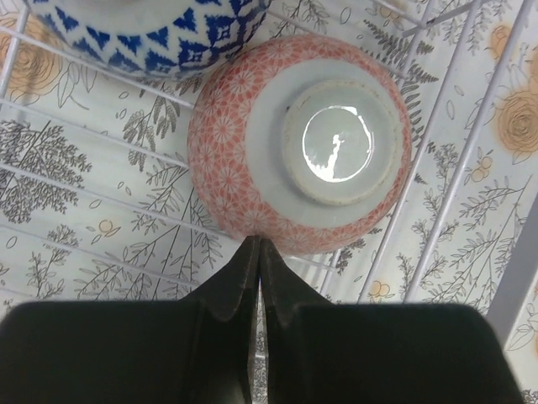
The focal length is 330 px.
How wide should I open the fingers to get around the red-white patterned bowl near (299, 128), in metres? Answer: around 0.103 metres
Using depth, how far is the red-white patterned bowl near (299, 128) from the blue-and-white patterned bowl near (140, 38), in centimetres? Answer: around 6.8 centimetres
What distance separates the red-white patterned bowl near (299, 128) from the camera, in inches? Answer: around 4.8 inches
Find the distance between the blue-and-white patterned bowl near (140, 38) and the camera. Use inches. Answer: around 4.8 inches
